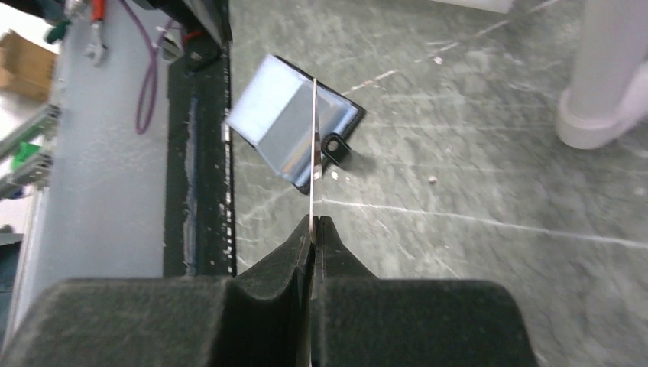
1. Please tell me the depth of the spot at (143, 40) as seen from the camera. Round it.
24 inches
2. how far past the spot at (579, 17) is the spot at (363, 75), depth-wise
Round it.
3 inches
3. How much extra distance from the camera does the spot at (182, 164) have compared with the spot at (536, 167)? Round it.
8 inches
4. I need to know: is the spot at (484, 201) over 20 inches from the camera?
No
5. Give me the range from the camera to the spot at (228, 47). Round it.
19 inches
